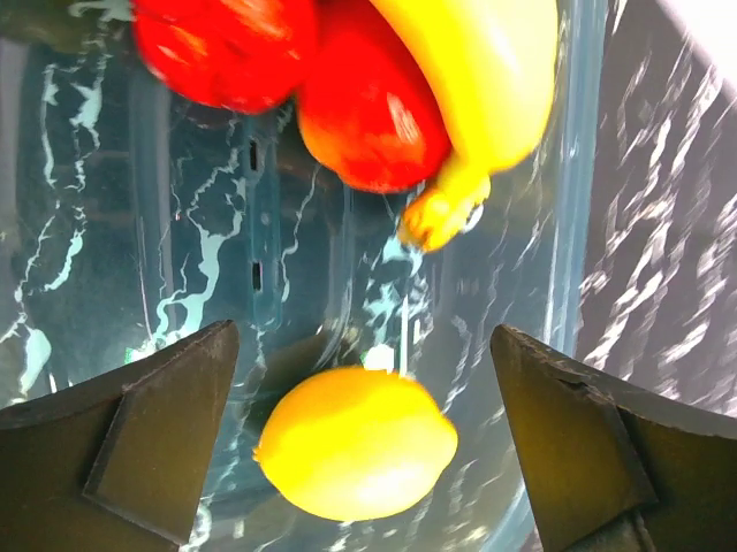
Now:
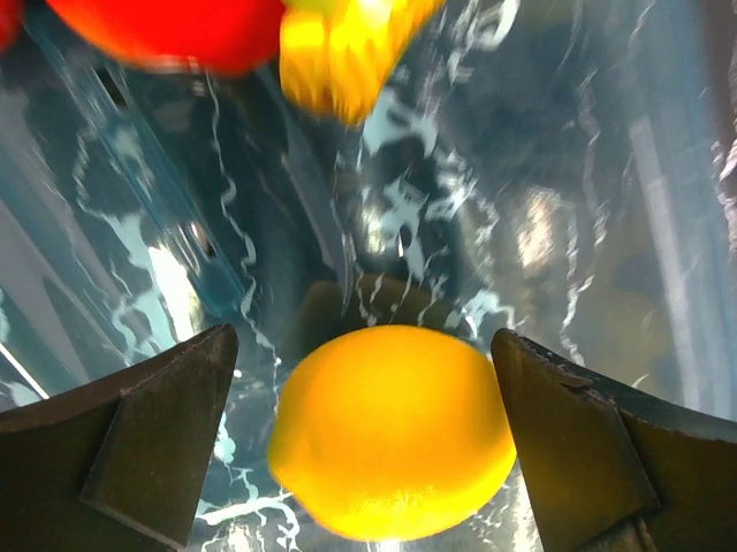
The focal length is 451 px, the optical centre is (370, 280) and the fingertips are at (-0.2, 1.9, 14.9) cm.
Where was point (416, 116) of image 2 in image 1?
[414, 250]
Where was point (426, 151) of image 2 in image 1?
[412, 272]
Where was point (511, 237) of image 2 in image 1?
[435, 344]
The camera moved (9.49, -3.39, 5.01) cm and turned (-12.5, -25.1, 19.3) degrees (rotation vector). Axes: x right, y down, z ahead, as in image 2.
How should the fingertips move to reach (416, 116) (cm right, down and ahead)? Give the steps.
Same point in image 1: (414, 250)
Lens distortion: small
Without the rotation = (414, 250) rotated by (12.5, 25.1, -19.3) degrees = (607, 82)
Shift in x = 607 - 416 = 191 px
Pixels from centre = 607 - 370 = 237 px
Depth = (focal length · move right - pixels from centre · move ahead) / shift = (451 · 9.49 - 237 · 5.01) / 191 = (4279.99 - 1187.37) / 191 = 3092.62 / 191 = 16.2 cm
Right of the camera = (x - centre x) · depth / focal length = (416 - 370) · 16.2 / 451 = 1.7 cm
Down from the camera = (y - centre y) · depth / focal length = (116 - 280) · 16.2 / 451 = -5.9 cm
Offset = (right, down, depth) - fingertips = (1.7, -5.9, 16.2) - (-0.2, 1.9, 14.9) = (1.9, -7.8, 1.3) cm
Between the fingers? no
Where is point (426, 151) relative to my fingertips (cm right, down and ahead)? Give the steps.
Same point in image 1: (412, 272)
Lens distortion: small
Without the rotation = (412, 272) rotated by (12.5, 25.1, -19.3) degrees = (612, 109)
Shift in x = 612 - 426 = 186 px
Pixels from centre = 612 - 370 = 242 px
Depth = (focal length · move right - pixels from centre · move ahead) / shift = (451 · 9.49 - 242 · 5.01) / 186 = (4279.99 - 1212.42) / 186 = 3067.57 / 186 = 16.5 cm
Right of the camera = (x - centre x) · depth / focal length = (426 - 370) · 16.5 / 451 = 2.0 cm
Down from the camera = (y - centre y) · depth / focal length = (151 - 280) · 16.5 / 451 = -4.7 cm
Offset = (right, down, depth) - fingertips = (2.0, -4.7, 16.5) - (-0.2, 1.9, 14.9) = (2.2, -6.6, 1.6) cm
Between the fingers? no
